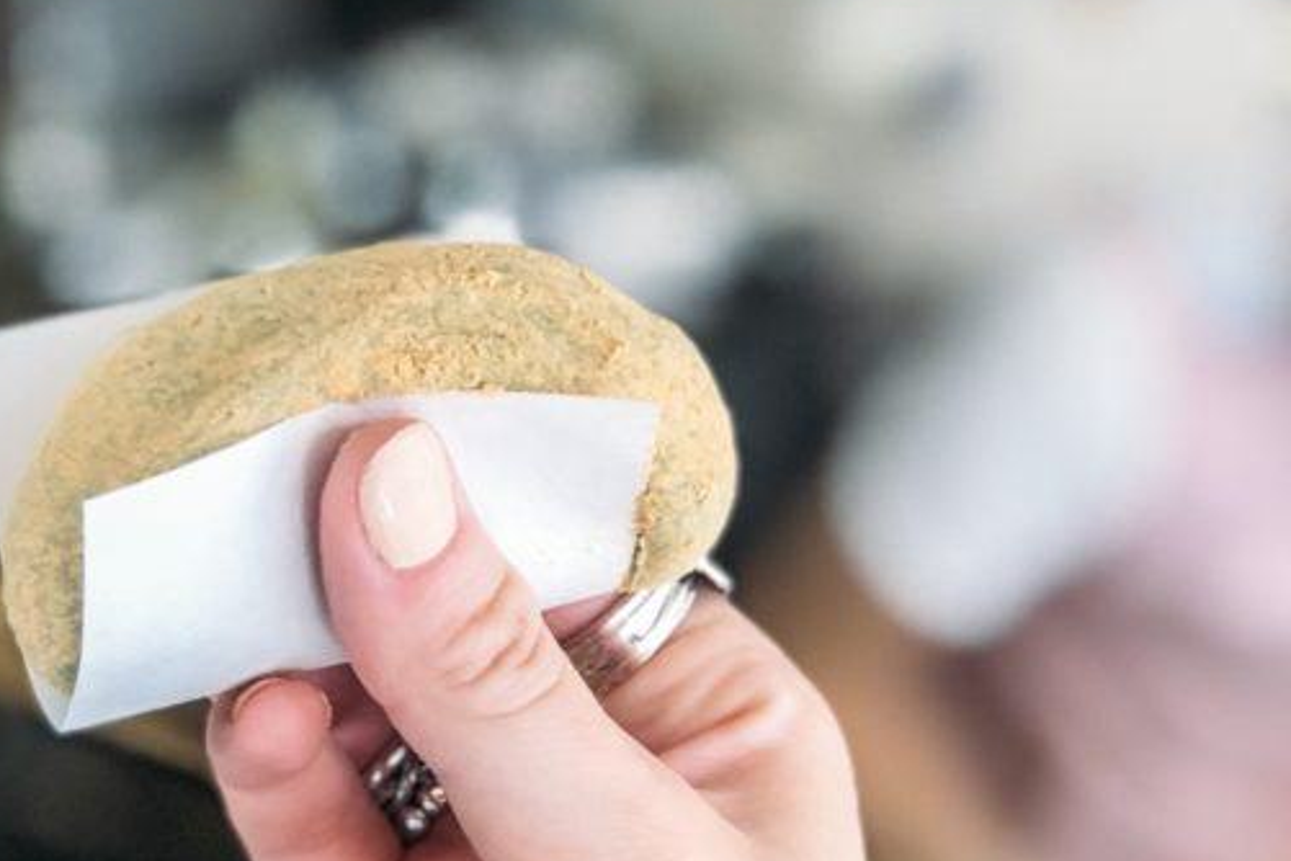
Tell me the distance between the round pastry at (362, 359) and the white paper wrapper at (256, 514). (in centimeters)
1.9 cm

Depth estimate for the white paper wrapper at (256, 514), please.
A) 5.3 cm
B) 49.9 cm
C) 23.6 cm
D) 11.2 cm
B

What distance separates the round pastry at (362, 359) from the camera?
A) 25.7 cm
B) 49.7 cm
B

